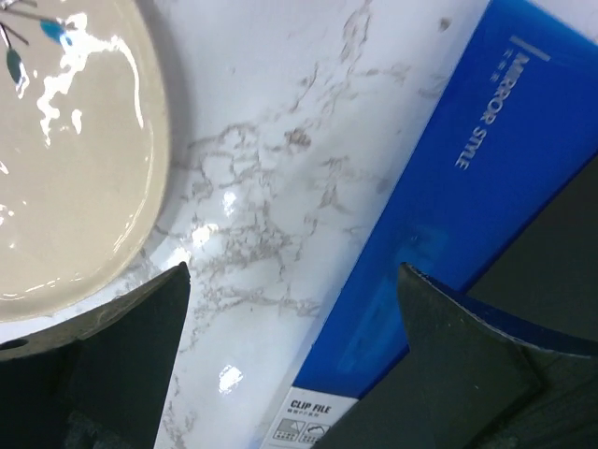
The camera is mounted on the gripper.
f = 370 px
the surface at 500,57 or the surface at 500,210 nearer to camera Answer: the surface at 500,57
Which is closest to the camera between the surface at 353,412 and the surface at 426,258? Answer: the surface at 426,258
how far the surface at 353,412 from the surface at 500,210 Answer: about 15.0 cm
Need to know the nearer one: the surface at 423,341 or the surface at 83,224. Answer: the surface at 423,341
Estimate the camera's range to the surface at 175,148. Answer: about 17.5 cm
